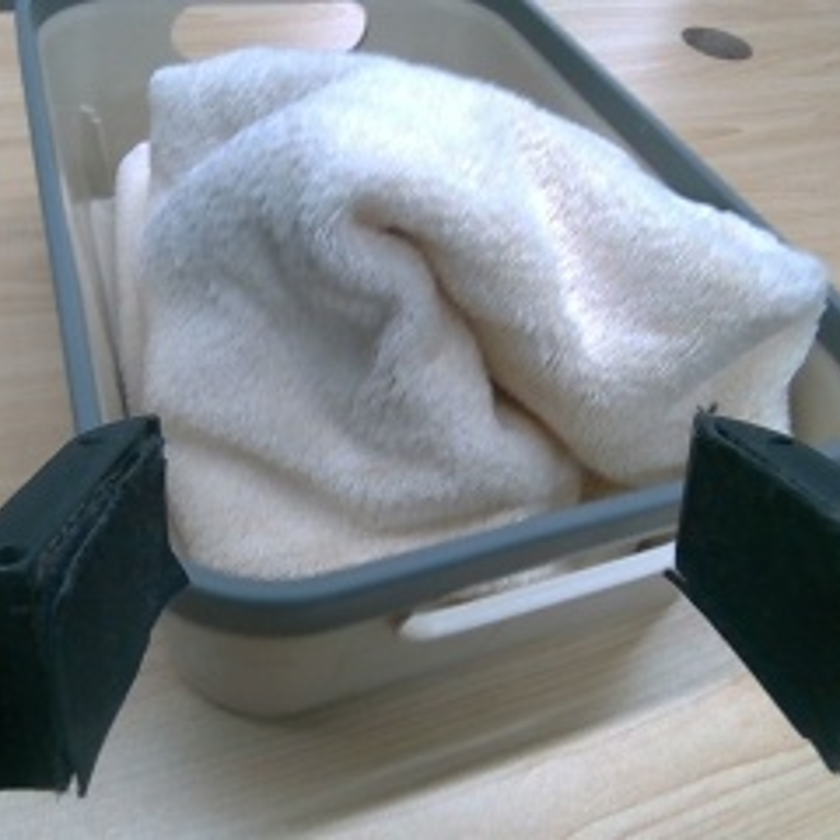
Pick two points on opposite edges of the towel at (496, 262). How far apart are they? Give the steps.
True span ≈ 14.0 cm
Opposite edges: (141, 343), (725, 210)
Span in pixels = √((725 − 141)² + (343 − 210)²) = 599 px
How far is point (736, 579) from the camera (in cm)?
8.9
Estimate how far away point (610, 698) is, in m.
0.22
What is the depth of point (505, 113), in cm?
16.5
